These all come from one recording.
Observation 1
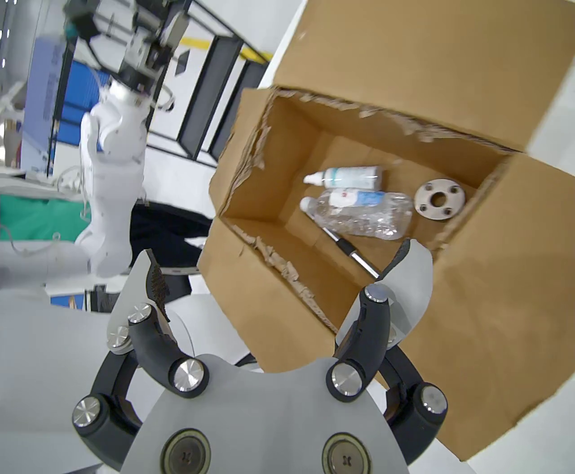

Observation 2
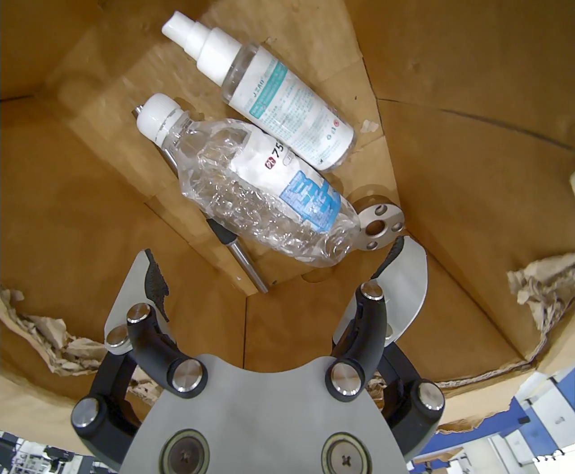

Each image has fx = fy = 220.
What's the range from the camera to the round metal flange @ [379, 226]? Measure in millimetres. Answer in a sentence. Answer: Relative to the camera, the round metal flange @ [379, 226] sits at a depth of 215 mm.
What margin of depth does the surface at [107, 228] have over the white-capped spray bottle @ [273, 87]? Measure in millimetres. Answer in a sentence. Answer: The depth of the surface at [107, 228] exceeds that of the white-capped spray bottle @ [273, 87] by 34 mm.
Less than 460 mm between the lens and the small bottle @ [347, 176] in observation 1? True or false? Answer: true
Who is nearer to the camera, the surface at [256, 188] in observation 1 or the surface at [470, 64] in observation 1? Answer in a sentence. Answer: Out of the surface at [256, 188] in observation 1 and the surface at [470, 64] in observation 1, closest to the camera is the surface at [470, 64] in observation 1.
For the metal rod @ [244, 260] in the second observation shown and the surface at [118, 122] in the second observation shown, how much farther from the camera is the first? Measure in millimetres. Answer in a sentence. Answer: Relative to the camera, the metal rod @ [244, 260] in the second observation shown is deeper than the surface at [118, 122] in the second observation shown by 71 mm.
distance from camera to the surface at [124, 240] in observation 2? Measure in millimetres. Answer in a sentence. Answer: From where the picture was taken, the surface at [124, 240] in observation 2 is about 172 mm away.
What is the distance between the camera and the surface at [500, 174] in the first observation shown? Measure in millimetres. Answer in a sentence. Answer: The surface at [500, 174] in the first observation shown sits 163 mm from the camera.
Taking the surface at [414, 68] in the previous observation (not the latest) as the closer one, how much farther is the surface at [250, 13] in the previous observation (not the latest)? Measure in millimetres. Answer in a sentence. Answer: From the viewpoint, the surface at [250, 13] in the previous observation (not the latest) is farther than the surface at [414, 68] in the previous observation (not the latest) by approximately 1527 mm.
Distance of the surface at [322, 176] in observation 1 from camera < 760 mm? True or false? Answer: true
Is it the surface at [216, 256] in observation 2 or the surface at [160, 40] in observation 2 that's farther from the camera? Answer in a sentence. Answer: Between the surface at [160, 40] in observation 2 and the surface at [216, 256] in observation 2, the one that lies farther from the camera is the surface at [216, 256] in observation 2.
